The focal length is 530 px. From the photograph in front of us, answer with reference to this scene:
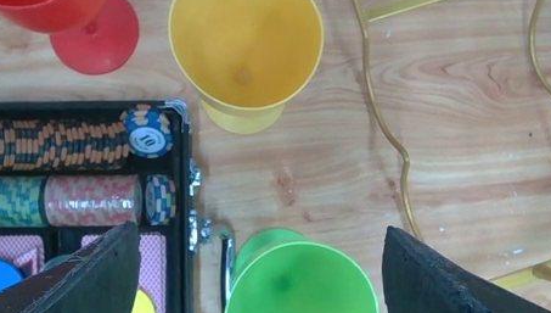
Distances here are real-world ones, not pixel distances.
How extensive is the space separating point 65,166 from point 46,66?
0.315 feet

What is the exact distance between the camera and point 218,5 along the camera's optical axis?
328 millimetres

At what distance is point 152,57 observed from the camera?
1.461 ft

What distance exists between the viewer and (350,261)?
281 millimetres

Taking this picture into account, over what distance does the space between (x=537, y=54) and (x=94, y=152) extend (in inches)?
15.15

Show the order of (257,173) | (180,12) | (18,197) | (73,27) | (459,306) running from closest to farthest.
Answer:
(459,306) < (180,12) < (73,27) < (18,197) < (257,173)

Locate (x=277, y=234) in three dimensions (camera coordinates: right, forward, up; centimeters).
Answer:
(0.2, 44.0, -6.6)

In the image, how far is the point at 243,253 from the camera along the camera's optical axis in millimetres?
436

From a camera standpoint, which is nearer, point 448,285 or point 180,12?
point 448,285

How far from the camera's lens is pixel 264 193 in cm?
44.5

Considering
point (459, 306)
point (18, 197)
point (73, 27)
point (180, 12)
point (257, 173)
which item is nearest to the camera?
point (459, 306)

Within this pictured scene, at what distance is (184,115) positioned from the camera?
0.408 meters

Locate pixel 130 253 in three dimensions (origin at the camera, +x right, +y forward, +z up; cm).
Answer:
(-3.8, 13.7, -2.6)

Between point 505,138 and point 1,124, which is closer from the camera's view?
point 1,124

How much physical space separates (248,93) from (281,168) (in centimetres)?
8.3

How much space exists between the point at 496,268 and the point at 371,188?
0.130 meters

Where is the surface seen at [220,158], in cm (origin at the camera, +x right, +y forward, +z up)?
(-4.6, 44.4, -0.2)

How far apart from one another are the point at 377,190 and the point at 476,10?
7.12 inches

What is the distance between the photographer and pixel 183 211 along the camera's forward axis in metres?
0.401

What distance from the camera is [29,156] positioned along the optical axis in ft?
1.295

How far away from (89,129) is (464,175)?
0.313 meters

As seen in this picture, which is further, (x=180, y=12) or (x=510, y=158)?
(x=510, y=158)

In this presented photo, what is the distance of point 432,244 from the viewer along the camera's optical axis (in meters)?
0.452
